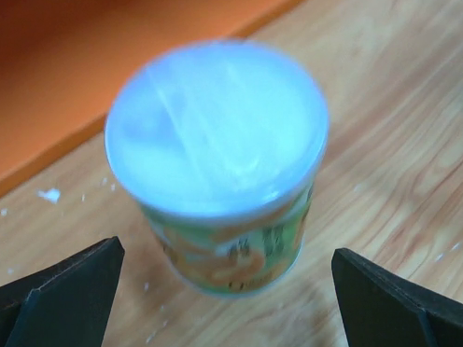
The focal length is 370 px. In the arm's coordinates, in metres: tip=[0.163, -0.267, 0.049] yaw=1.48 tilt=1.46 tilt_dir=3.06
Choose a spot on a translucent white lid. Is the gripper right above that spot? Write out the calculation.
Translucent white lid: at (217, 127)
Going straight down, the gripper lands at: (226, 252)
Gap right in the picture ≈ 0.000 m
Gap up in the picture ≈ 0.020 m
Picture right, in the arm's axes = (cos(yaw), sin(yaw)) = (cos(1.48), sin(1.48)) = (0.091, 0.996)
Picture up, in the arm's axes = (-sin(yaw), cos(yaw)) = (-0.996, 0.091)
Move = gap right × picture right + gap up × picture up = 0.000 × (0.091, 0.996) + 0.020 × (-0.996, 0.091) = (-0.020, 0.002) m
Goal = tip + move = (0.163, -0.267) + (-0.020, 0.002) = (0.143, -0.265) m
Length of the move = √((-0.020)² + 0.002²) = 0.02010 m
Lined up (within 0.02 m)? 0.02010 ≥ 0.02, so no
